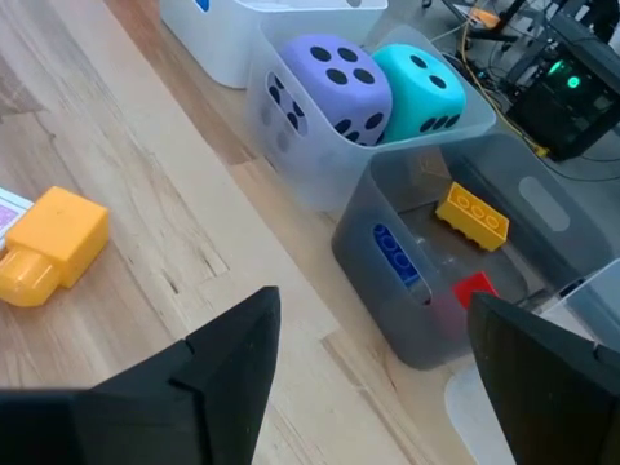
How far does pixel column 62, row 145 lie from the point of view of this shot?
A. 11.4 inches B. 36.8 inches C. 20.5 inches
A
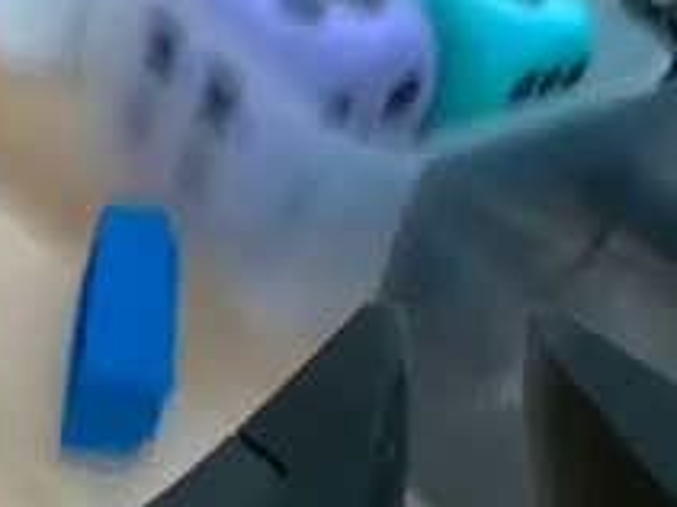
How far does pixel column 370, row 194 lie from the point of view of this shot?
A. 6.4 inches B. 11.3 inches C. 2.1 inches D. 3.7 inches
B
